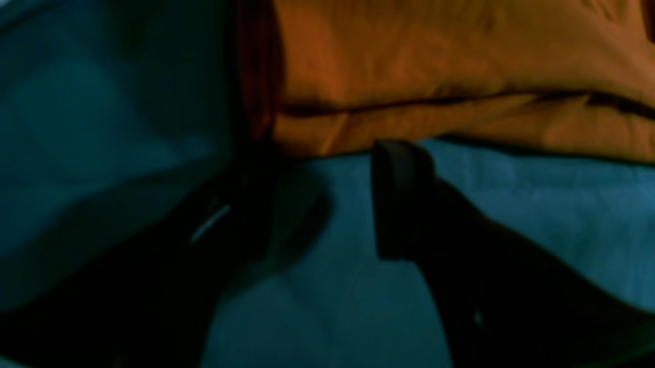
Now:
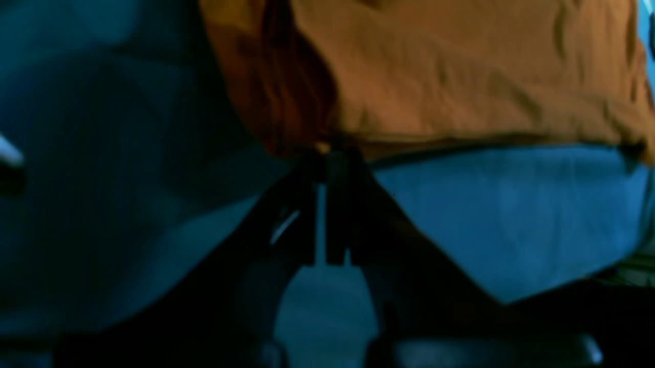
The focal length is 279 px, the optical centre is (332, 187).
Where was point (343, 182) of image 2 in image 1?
moved
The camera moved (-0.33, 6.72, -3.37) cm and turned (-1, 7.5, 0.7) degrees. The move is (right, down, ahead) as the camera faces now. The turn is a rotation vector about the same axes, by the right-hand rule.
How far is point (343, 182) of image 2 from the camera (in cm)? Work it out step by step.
In image 1: it moved, so can't triangulate
Depth by eye ≈ 9.6 cm
